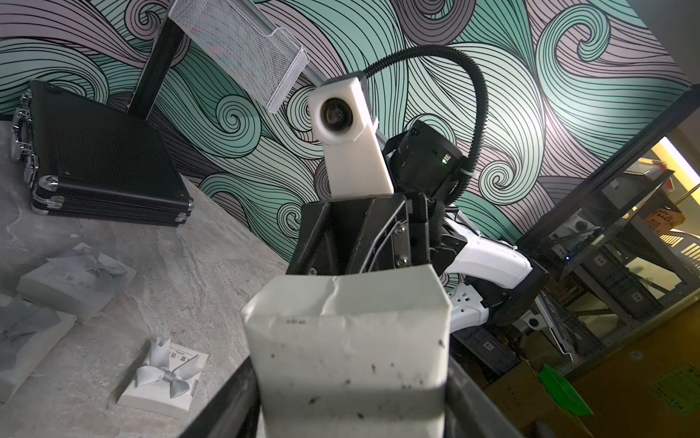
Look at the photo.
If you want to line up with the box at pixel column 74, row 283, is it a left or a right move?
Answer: left
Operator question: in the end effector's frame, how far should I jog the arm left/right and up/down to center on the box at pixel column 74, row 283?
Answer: left 32.8 centimetres and down 10.6 centimetres
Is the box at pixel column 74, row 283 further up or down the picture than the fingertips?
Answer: up
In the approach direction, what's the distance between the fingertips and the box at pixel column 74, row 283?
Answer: 17.1 centimetres
